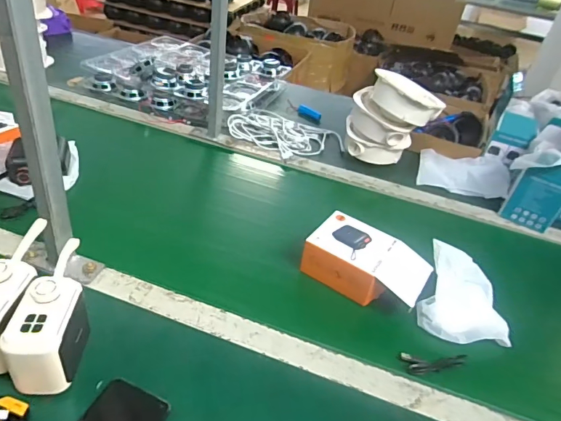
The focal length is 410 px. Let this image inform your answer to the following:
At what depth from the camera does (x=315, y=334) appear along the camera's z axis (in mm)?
703

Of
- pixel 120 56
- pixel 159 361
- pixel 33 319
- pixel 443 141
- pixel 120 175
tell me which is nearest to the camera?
pixel 33 319

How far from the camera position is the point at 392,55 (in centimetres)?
249.2

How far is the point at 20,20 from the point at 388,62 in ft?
7.884

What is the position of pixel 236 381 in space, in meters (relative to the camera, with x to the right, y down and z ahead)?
(-0.049, 0.191, 0.468)

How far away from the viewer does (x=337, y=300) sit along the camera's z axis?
67.2 centimetres

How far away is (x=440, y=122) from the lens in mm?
1011

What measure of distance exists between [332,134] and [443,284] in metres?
0.519

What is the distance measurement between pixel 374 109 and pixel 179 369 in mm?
635

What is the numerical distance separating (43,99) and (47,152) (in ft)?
0.205

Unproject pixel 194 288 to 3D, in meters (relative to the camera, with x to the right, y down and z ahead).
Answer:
(-0.162, 0.145, 0.779)

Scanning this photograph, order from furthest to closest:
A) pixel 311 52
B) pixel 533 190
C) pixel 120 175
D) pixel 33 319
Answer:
pixel 311 52
pixel 120 175
pixel 533 190
pixel 33 319

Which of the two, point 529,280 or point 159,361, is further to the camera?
point 529,280

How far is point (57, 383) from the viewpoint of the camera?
421mm

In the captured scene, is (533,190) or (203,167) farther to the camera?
(203,167)

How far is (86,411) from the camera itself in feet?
1.400

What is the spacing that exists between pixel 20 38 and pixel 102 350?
342 mm

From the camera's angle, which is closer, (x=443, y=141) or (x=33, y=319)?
(x=33, y=319)

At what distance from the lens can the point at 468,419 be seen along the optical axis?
480mm

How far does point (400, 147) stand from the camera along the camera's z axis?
86.4 centimetres

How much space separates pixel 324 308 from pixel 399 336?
139 millimetres

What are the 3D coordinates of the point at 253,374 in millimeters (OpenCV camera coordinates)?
(-31, 188, 481)

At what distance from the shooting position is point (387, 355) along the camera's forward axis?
1.990 feet
